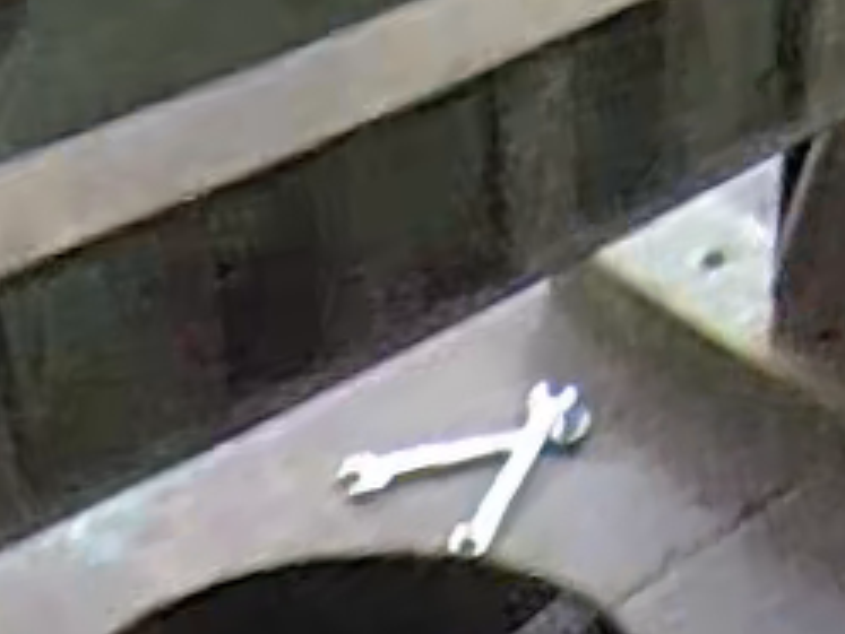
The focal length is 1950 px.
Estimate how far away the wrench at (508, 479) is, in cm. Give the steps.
Edges: (571, 384), (475, 556)
True size parallel to the image plane ≈ 14.1 cm
Apparent size = √((571 - 475)² + (556 - 384)²) = 197 px
Depth = focal length · true size / apparent size = 1950 · 14.1 / 197 = 139.6 cm
